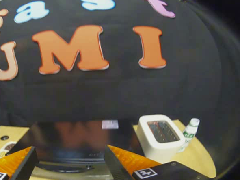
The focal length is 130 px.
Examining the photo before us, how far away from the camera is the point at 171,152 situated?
36.8 centimetres

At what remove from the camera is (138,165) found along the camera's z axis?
3.84 inches

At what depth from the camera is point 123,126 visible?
0.47 meters

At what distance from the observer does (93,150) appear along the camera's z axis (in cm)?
33.0

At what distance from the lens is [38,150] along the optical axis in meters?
0.29

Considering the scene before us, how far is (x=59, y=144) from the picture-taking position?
13.24 inches

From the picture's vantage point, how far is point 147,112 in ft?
2.42

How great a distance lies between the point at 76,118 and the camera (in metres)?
0.72
